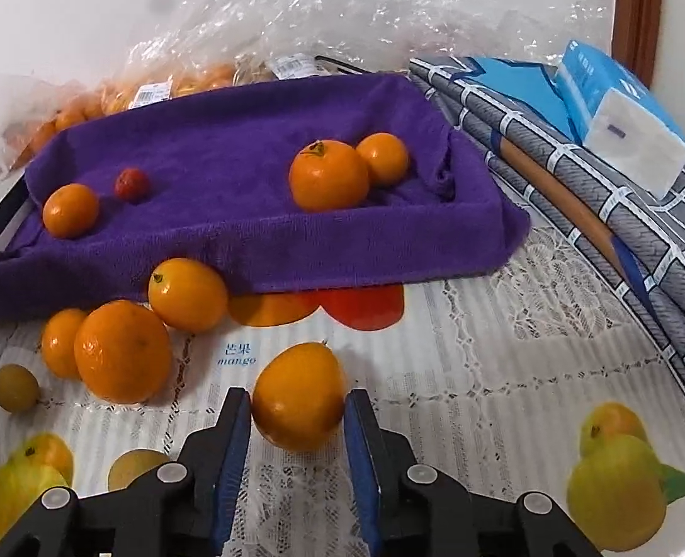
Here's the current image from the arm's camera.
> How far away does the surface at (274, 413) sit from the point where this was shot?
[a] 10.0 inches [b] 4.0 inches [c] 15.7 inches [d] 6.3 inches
b
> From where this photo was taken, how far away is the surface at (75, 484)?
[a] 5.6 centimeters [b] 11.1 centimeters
b
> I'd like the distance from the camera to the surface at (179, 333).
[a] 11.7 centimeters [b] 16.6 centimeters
b
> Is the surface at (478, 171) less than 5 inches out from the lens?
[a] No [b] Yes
a
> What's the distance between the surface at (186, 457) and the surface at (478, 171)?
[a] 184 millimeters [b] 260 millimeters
a
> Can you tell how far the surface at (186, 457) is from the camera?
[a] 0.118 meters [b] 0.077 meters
b
